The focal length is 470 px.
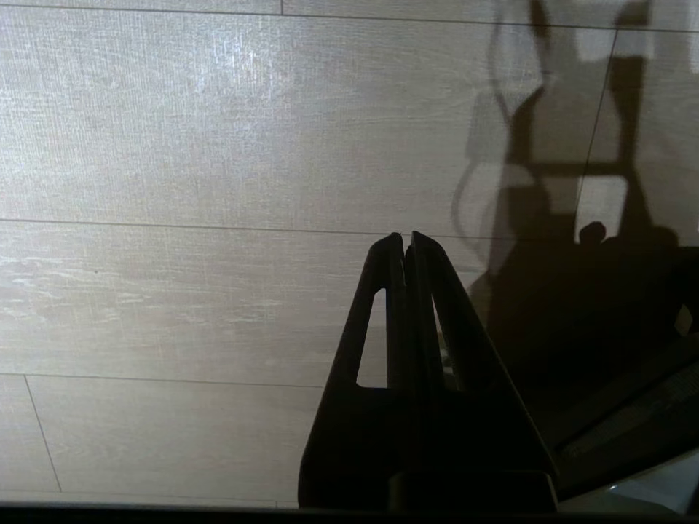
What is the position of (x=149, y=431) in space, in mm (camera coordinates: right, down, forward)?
(-254, 216, 606)

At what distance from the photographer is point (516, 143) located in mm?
438

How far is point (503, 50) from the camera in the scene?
0.407m

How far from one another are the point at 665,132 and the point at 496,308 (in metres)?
0.230

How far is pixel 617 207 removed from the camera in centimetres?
45.6

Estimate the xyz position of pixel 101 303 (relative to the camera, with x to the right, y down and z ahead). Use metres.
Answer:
(-0.274, 0.046, 0.530)

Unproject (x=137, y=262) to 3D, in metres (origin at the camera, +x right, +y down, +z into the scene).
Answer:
(-0.224, 0.000, 0.506)

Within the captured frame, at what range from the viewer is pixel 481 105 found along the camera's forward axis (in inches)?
16.79

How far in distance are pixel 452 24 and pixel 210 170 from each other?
0.839 feet

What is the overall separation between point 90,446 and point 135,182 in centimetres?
37.9

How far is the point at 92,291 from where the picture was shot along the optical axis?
524mm

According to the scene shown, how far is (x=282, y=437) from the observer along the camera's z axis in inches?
23.52

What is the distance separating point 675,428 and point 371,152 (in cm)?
31.9

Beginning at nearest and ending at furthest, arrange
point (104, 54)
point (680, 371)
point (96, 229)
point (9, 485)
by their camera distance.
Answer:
point (680, 371), point (104, 54), point (96, 229), point (9, 485)

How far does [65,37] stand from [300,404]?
1.444 ft

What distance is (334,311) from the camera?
51.7 centimetres

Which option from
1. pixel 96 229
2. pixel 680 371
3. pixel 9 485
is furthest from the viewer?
pixel 9 485

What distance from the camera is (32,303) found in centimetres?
53.7

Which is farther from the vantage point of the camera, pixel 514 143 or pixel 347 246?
pixel 347 246

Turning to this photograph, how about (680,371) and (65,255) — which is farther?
(65,255)

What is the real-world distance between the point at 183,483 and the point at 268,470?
122 mm

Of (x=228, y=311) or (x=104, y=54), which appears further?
(x=228, y=311)

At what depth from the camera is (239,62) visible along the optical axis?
1.382 ft
